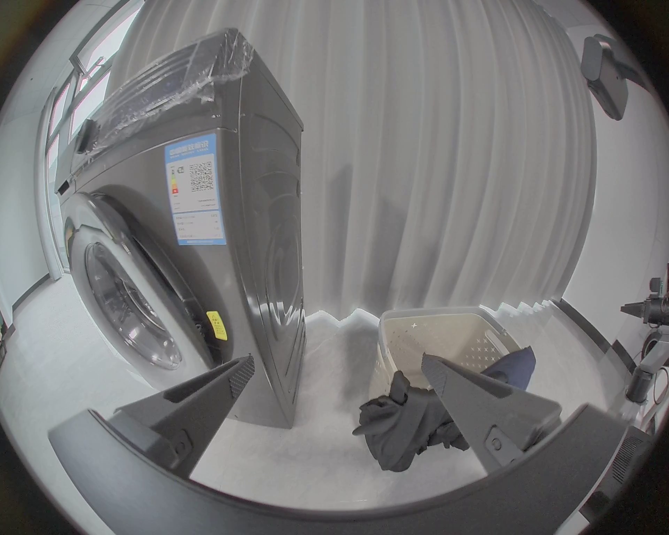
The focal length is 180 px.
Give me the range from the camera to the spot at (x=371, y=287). roughly 89.4 cm
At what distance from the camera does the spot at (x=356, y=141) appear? roughly 54.3 cm
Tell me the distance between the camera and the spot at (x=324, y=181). roughly 67.7 cm
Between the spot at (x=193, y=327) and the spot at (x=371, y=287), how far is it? roughly 79.4 cm
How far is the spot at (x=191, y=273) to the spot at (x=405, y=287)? roughly 87.2 cm
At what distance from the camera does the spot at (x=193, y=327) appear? roughly 18.9 cm
